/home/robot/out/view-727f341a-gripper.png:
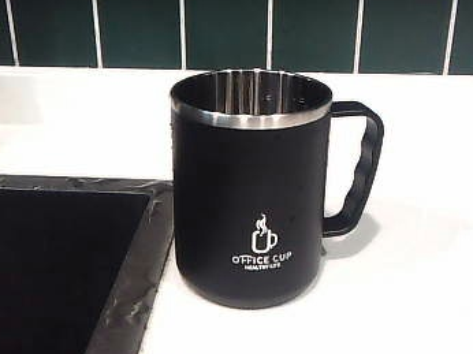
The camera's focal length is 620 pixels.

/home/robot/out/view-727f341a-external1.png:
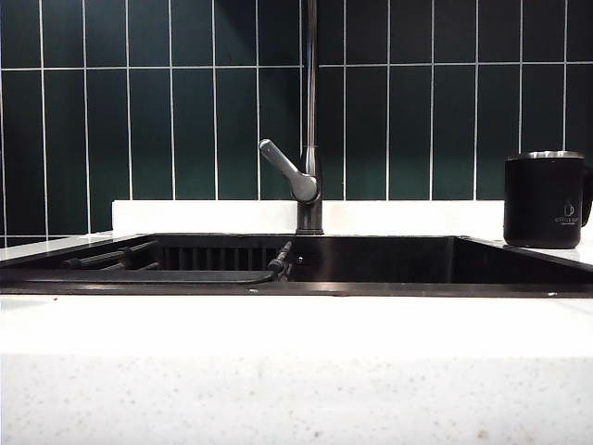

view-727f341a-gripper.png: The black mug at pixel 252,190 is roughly 0.11 meters across.
